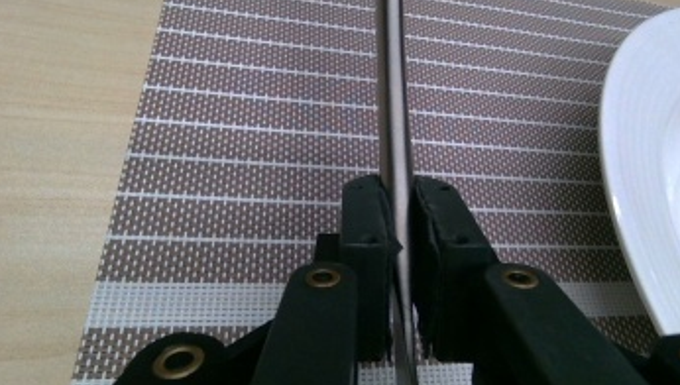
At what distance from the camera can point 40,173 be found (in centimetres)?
12.0

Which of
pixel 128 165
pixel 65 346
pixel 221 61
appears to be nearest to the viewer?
pixel 65 346

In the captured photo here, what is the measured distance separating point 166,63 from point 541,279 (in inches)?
5.14

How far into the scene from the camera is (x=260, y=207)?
12.6 cm

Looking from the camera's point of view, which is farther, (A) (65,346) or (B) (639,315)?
(B) (639,315)

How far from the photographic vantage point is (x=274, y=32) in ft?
0.521

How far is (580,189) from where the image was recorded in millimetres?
151

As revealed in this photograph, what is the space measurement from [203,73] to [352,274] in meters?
0.102

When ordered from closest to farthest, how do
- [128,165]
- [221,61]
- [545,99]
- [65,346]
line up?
[65,346] < [128,165] < [221,61] < [545,99]

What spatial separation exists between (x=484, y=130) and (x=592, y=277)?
0.062 m

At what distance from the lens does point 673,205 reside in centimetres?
14.0

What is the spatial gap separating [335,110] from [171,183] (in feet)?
0.189

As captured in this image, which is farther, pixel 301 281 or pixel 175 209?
pixel 175 209

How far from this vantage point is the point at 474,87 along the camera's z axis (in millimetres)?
165

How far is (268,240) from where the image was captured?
0.401ft

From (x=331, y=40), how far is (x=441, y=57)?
0.146ft

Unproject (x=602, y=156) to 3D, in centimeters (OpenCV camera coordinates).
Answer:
(7.2, -1.0, 11.2)

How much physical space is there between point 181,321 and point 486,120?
12.2 cm

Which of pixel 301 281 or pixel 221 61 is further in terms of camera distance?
pixel 221 61

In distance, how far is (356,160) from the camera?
0.458ft

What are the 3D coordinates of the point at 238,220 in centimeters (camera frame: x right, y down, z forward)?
(-2.9, 0.8, 12.3)

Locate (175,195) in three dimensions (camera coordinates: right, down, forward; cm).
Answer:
(-4.6, 0.1, 12.4)

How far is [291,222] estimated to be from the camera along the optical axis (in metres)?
0.126
